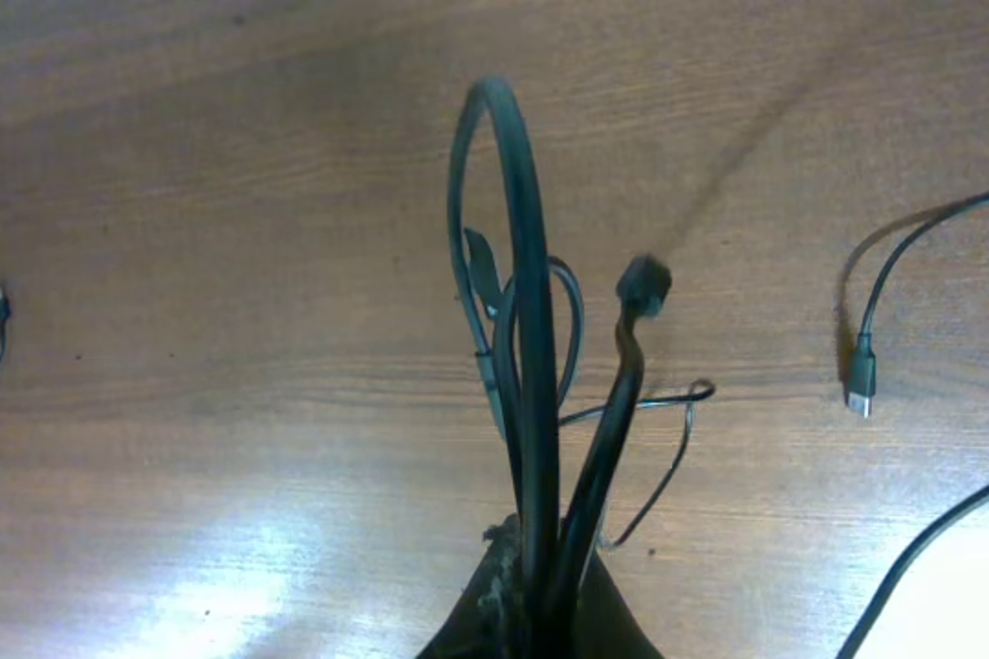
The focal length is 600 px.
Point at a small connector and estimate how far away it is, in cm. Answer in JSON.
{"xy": [861, 376], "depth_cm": 34.3}
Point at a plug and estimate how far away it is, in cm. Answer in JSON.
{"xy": [647, 266], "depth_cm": 37.4}
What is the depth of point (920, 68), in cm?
32.7
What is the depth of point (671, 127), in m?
0.37
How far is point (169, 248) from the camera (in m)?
0.49
